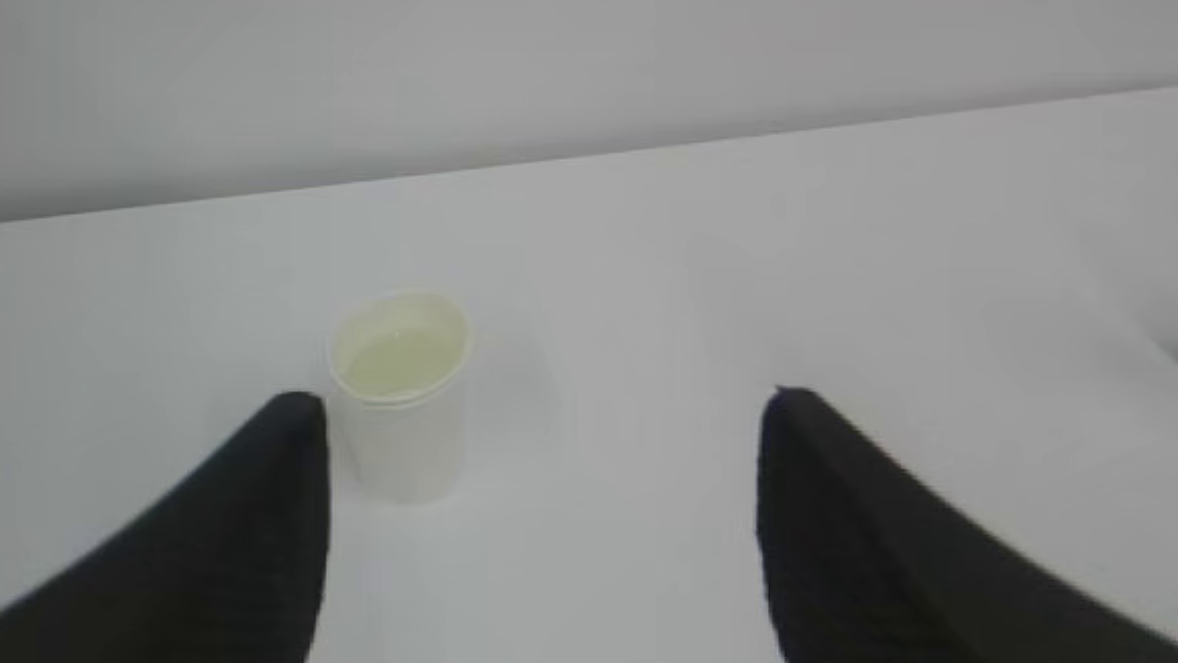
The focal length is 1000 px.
- breadth of the cup at pixel 396,355 (centimeters): 5.3
- longest extent of the cup at pixel 396,355 (centimeters): 9.5
- depth of the cup at pixel 396,355 (centimeters): 45.6
